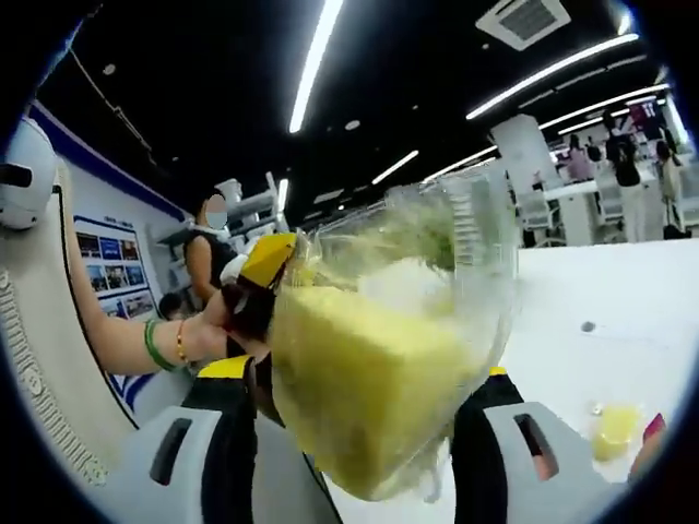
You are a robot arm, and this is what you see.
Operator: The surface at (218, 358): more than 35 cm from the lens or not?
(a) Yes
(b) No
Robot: (b)
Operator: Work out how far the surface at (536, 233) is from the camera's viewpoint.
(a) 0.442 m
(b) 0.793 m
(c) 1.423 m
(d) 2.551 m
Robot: (d)
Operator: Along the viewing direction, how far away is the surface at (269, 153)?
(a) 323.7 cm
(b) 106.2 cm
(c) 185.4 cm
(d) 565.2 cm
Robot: (a)
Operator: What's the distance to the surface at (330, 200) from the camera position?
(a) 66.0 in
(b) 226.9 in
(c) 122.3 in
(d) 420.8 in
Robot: (b)
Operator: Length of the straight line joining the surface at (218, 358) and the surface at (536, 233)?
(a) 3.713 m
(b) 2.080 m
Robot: (a)
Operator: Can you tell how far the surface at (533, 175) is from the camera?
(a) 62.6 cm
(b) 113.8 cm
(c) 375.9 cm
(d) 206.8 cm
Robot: (c)
